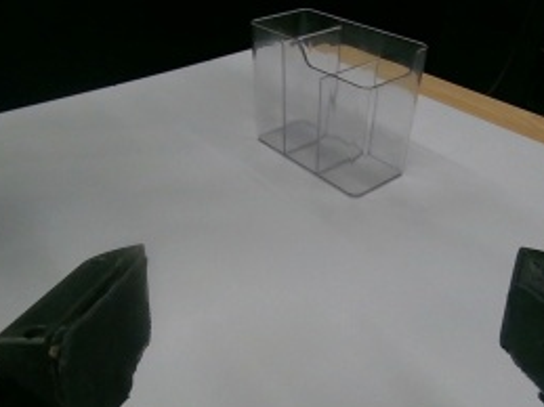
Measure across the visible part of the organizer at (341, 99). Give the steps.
Actual size ≈ 13.4 cm
Edges: (254, 87), (413, 119)
Size in pixels = √((413 − 254)² + (119 − 87)²) = 162 px
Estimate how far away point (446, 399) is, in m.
0.222
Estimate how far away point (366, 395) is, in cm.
22.4
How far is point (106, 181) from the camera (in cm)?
36.8
